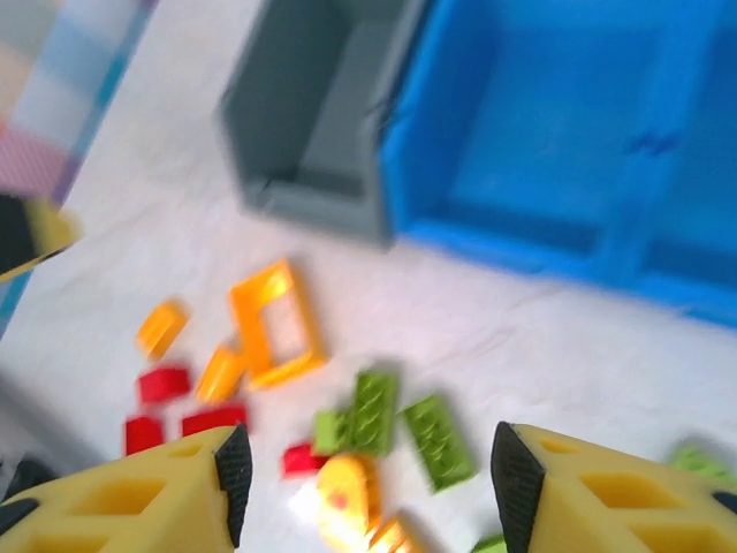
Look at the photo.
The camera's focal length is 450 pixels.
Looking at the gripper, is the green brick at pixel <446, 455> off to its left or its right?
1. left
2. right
2. right
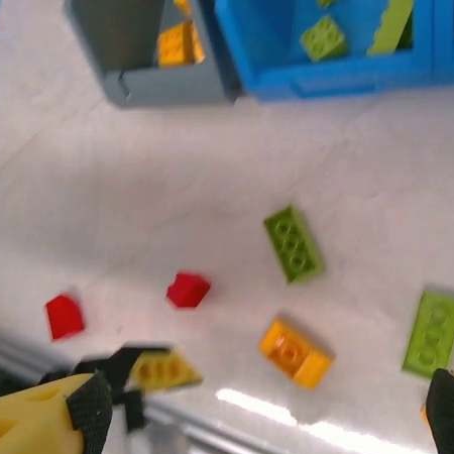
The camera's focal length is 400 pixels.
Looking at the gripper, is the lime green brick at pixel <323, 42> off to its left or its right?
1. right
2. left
1. right
